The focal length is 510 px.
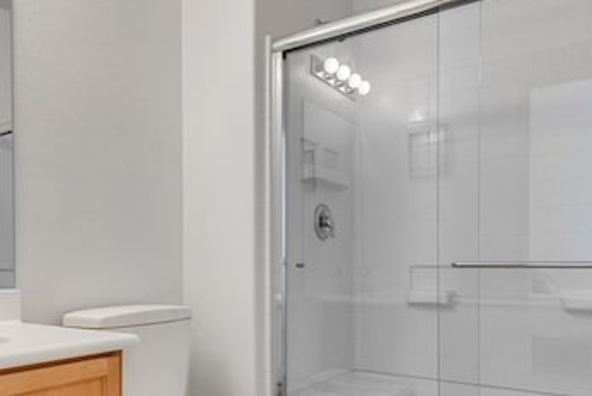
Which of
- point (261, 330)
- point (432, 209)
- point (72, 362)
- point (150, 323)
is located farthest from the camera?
point (432, 209)

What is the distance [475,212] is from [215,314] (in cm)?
119

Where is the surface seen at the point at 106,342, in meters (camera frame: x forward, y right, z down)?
(1.19, -0.45, 0.34)

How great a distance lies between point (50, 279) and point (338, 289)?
125 cm

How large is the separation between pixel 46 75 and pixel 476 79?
5.44 feet

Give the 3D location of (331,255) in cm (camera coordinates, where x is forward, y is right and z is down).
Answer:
(235, 17, 27)

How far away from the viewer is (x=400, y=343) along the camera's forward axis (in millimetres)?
2345

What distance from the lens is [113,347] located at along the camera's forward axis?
1.20m

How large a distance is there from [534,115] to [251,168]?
121 centimetres

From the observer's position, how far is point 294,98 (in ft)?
7.20

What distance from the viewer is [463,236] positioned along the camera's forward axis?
7.38 ft

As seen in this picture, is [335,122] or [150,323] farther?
[335,122]

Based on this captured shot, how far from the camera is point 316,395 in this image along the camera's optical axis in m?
2.16

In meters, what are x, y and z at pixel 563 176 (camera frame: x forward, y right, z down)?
(2.13, 1.11, -0.08)

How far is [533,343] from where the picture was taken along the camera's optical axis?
2076 mm

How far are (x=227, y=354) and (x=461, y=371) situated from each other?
101 centimetres

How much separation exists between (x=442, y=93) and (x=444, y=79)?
63 millimetres

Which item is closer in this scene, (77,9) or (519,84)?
(77,9)

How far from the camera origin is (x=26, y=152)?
1.64m

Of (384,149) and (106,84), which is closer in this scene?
(106,84)

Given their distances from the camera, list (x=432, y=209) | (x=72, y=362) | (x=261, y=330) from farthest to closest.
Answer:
(x=432, y=209)
(x=261, y=330)
(x=72, y=362)

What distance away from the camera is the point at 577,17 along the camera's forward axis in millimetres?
2053

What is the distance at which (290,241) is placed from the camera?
2120mm
